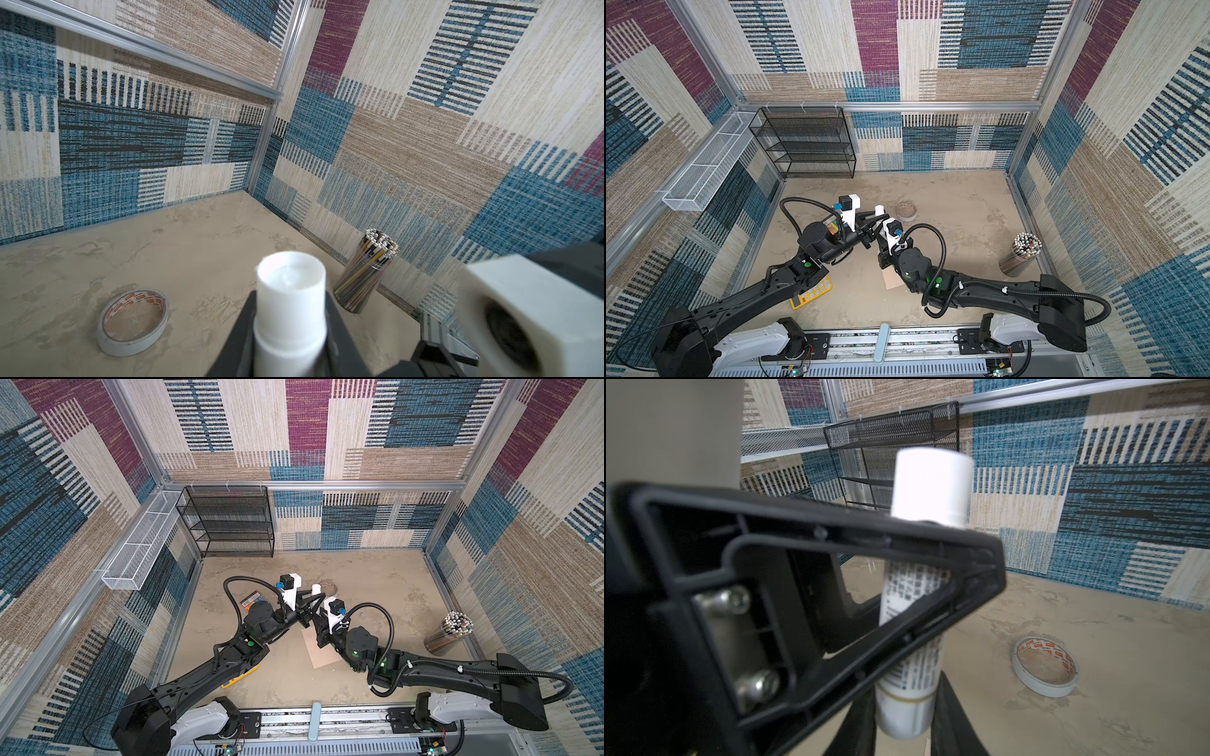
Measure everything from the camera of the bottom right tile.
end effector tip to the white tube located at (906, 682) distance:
2.7 centimeters.
